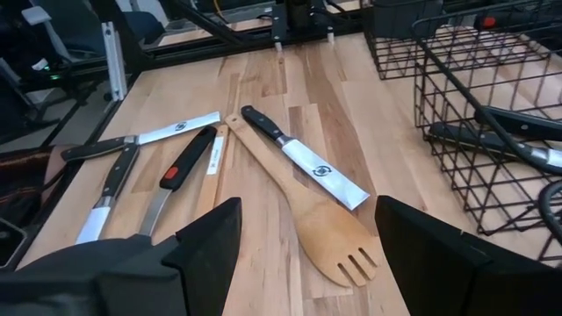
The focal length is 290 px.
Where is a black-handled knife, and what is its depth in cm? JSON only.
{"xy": [176, 174], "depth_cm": 34.4}
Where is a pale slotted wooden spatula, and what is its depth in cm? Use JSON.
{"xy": [338, 244], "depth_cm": 27.0}
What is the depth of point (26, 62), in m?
0.600
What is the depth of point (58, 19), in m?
1.761
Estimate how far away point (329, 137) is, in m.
0.377
